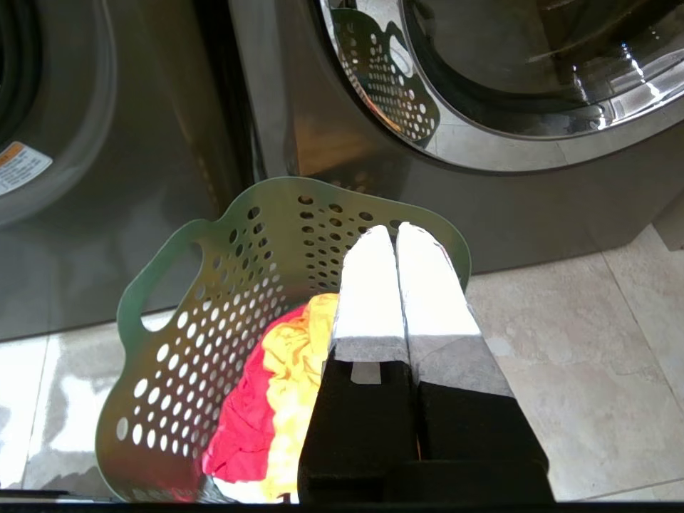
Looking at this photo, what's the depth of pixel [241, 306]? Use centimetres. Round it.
Estimated at 62 cm.
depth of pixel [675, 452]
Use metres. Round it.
The depth is 0.71 m.
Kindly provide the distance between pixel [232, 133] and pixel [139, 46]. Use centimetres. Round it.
It comes to 15 cm.
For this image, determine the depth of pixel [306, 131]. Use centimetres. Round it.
Its depth is about 50 cm.
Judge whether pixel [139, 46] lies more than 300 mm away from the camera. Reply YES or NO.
YES
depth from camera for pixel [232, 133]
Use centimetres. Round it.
Pixel [232, 133] sits about 55 cm away.
